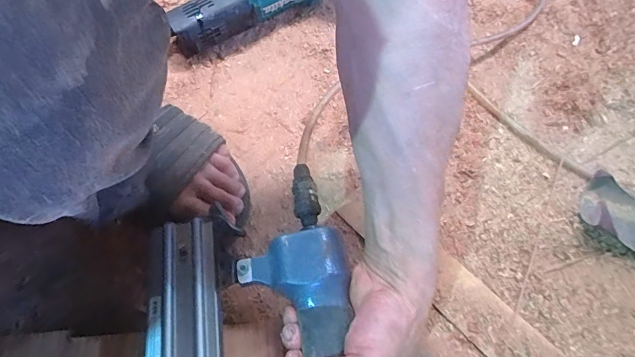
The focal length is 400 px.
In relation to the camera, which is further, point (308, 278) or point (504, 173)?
point (504, 173)

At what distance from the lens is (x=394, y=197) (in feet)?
0.953

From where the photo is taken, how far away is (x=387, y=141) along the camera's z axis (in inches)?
10.82

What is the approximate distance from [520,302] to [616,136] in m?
0.243

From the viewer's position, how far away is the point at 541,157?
459mm

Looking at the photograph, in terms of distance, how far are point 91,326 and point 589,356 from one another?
460 mm

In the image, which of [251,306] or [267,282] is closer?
[267,282]

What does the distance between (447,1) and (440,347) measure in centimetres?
30.5

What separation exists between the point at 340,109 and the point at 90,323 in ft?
1.159

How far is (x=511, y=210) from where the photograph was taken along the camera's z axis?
0.431m

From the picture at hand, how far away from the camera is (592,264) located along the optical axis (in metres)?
0.403

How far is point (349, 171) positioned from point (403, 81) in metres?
0.222

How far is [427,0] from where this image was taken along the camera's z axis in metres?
0.233

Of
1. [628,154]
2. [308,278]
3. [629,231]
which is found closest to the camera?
[308,278]

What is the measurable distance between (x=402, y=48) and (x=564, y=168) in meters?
0.317

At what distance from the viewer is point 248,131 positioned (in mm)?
486

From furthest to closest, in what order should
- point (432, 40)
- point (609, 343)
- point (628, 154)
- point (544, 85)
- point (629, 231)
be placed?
point (544, 85)
point (628, 154)
point (629, 231)
point (609, 343)
point (432, 40)

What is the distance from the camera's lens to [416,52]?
0.243m

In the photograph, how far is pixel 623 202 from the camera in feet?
1.373

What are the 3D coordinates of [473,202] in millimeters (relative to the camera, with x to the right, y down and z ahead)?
(172, 25, 441)

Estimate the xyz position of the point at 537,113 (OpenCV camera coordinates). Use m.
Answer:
(0.275, -0.082, 0.494)

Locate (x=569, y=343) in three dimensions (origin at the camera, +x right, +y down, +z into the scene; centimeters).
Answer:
(22.9, 14.9, 37.2)

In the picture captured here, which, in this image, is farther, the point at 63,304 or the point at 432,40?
the point at 63,304
